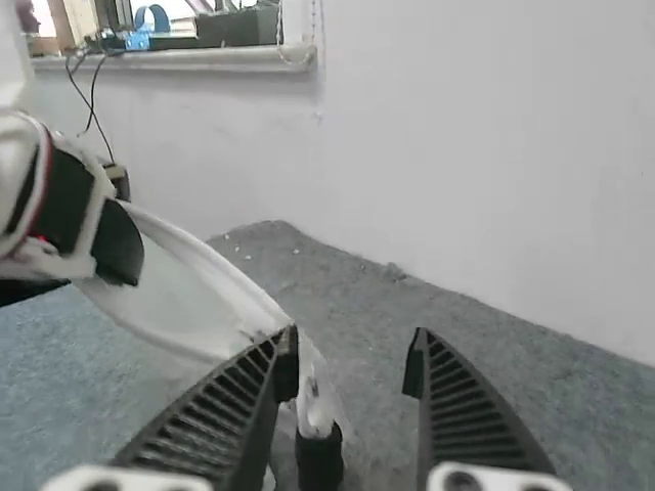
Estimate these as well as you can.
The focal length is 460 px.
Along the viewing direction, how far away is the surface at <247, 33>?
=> 753 mm
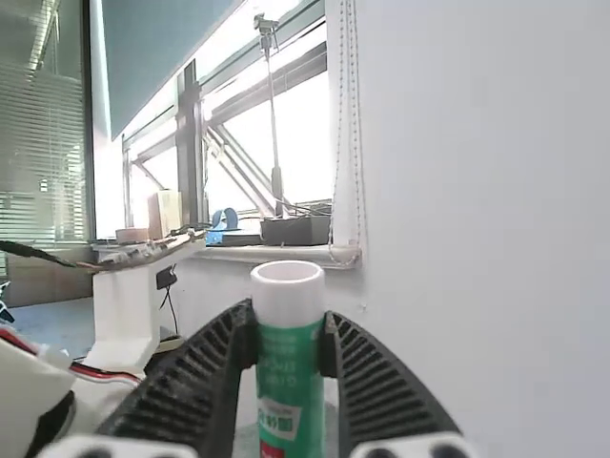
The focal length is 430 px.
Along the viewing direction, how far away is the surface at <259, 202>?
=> 1220 mm
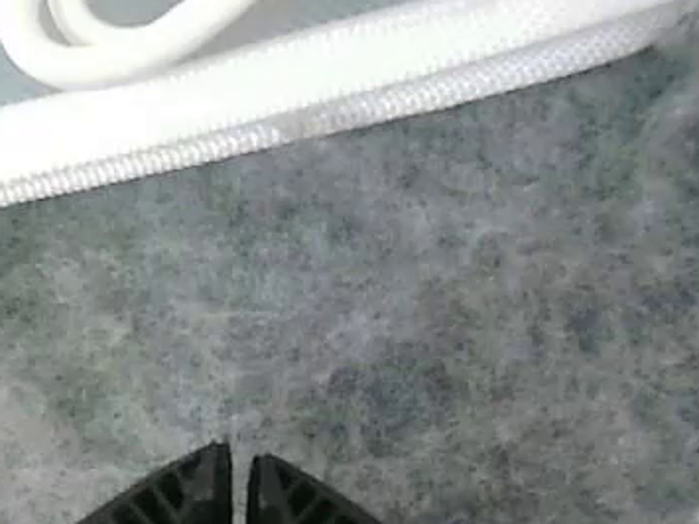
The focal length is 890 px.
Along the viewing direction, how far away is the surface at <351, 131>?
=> 168 mm
